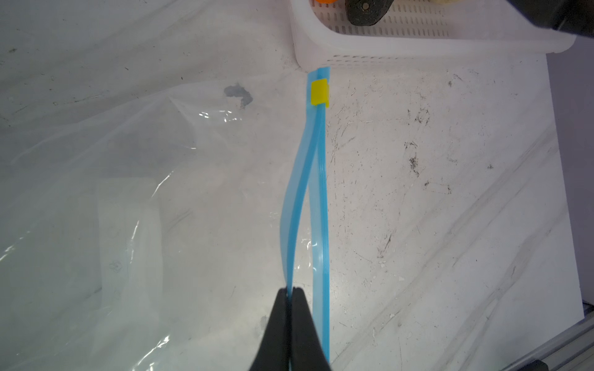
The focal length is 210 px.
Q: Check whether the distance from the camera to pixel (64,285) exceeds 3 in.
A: yes
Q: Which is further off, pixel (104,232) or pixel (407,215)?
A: pixel (407,215)
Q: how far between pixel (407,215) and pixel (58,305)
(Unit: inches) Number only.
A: 15.5
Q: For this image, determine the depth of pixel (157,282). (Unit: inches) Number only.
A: 8.2
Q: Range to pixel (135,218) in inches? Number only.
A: 8.1
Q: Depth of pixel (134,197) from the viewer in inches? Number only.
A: 8.1
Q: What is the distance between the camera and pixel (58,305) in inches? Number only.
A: 7.4
